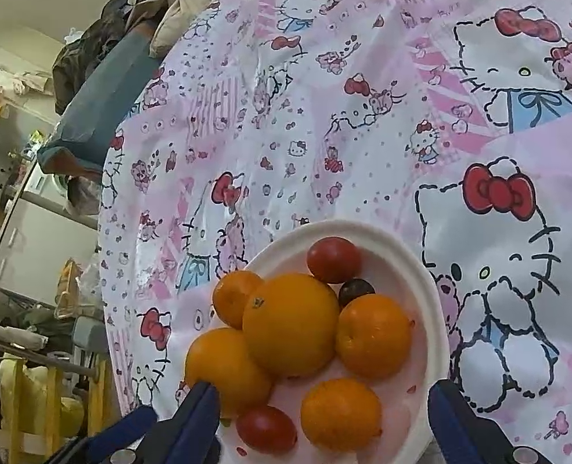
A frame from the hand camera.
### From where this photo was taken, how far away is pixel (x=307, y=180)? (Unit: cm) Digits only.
29.2

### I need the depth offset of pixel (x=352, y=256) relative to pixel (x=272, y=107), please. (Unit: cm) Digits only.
-15.7

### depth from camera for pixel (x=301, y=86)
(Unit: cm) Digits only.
34.8

